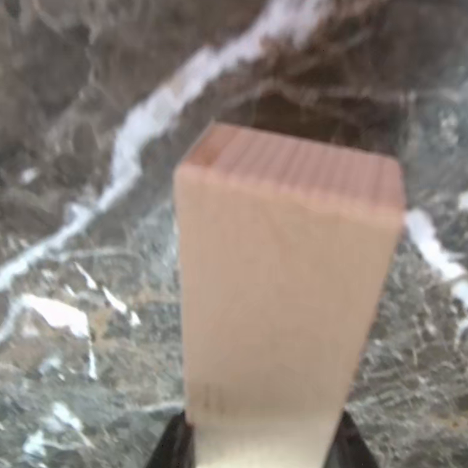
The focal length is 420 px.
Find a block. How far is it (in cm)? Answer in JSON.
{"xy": [290, 210], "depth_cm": 5.3}
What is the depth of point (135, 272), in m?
0.12
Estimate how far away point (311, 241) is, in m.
0.06
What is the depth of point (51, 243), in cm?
11.8
